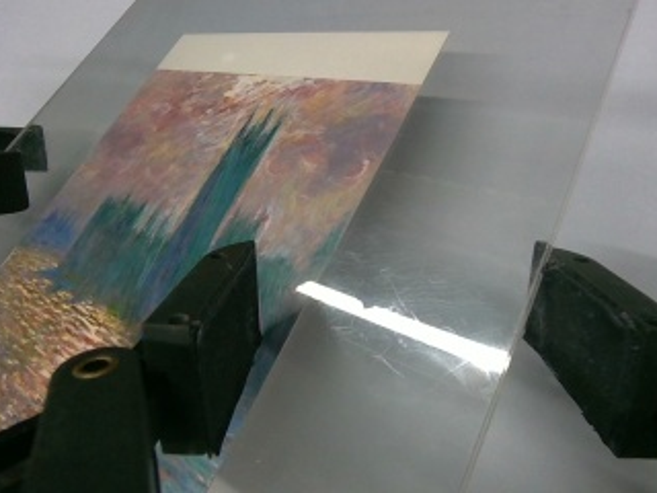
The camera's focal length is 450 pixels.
From the camera's viewpoint, the farther of point x=426, y=190 and point x=549, y=226 is point x=426, y=190.
Going straight from point x=426, y=190 to point x=35, y=87 covers 31 centimetres.
In this image, the depth of point x=35, y=87 is roughly 33 centimetres.
In this photo, of point x=292, y=286 and point x=282, y=44, the one closer to the camera is point x=292, y=286.
Comparing point x=528, y=187 with point x=7, y=202, the nearer to the camera is point x=528, y=187.
